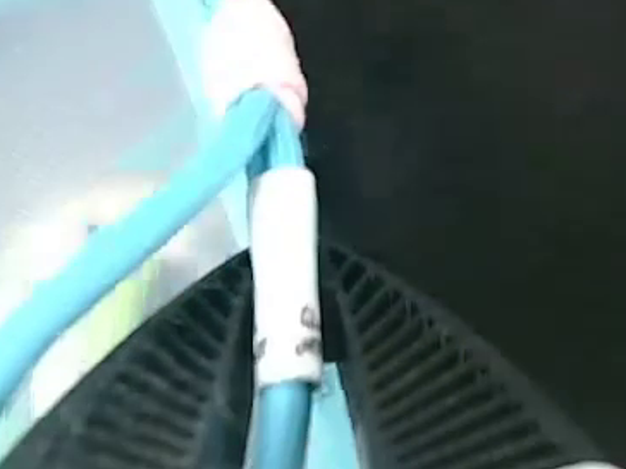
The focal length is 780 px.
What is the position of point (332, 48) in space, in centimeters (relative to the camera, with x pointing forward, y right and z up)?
(20.5, 0.5, 5.0)

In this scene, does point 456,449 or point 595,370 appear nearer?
point 456,449

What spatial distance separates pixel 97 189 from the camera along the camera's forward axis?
19.7 cm

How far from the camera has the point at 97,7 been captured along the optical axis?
20.0cm

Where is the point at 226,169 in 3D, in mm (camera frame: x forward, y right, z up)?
(122, -14, 10)

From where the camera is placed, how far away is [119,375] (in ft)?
0.339

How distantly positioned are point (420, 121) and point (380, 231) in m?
0.032

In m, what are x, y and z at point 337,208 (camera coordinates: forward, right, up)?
(0.201, 0.006, 0.007)

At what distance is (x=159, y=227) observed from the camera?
11.3 centimetres

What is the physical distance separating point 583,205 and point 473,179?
3.1cm

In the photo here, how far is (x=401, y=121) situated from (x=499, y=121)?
1.07 inches

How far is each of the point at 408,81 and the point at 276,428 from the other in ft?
0.398

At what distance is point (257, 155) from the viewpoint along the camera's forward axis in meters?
0.132

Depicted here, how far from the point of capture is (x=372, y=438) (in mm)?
97

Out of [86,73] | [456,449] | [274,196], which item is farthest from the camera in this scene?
[86,73]

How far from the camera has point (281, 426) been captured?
110 mm

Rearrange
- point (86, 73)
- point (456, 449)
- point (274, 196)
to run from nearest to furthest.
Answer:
point (456, 449), point (274, 196), point (86, 73)

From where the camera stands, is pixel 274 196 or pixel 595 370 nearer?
pixel 274 196

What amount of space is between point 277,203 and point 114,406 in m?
0.041

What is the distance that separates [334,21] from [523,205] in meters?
0.071

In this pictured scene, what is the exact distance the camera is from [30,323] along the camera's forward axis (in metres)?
0.104

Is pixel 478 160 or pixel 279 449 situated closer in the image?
pixel 279 449

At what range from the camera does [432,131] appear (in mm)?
205
